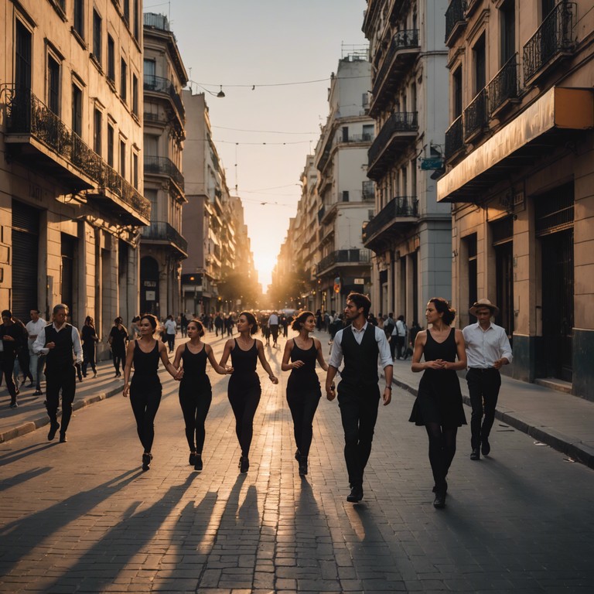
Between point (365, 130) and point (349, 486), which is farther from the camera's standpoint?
point (365, 130)

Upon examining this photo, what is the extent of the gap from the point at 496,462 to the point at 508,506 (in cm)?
211

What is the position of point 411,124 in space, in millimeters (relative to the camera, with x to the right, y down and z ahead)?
(4807, -7235, 30859)

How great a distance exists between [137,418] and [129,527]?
2712 millimetres

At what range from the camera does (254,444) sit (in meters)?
9.40

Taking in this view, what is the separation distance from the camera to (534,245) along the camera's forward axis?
16844mm

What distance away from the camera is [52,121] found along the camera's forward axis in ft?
59.5

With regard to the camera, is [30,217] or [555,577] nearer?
[555,577]

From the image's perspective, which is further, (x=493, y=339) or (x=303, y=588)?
(x=493, y=339)

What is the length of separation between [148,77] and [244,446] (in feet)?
134

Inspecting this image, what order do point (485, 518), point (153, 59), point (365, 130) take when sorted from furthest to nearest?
point (365, 130)
point (153, 59)
point (485, 518)

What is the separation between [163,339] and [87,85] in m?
15.2

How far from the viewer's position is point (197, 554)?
491cm

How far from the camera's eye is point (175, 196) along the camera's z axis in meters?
49.1

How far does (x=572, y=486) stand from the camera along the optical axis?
7.15m

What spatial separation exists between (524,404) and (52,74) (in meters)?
15.1

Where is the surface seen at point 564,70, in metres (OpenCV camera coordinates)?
(5.21, -4.39, 14.32)

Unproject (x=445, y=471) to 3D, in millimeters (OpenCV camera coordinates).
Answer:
(1285, 1513, 6395)

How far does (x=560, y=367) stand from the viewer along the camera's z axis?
629 inches

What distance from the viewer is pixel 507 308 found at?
63.5 feet

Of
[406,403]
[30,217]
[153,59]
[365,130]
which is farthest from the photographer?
[365,130]

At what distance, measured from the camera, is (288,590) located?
4254 millimetres

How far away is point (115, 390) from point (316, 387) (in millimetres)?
9376
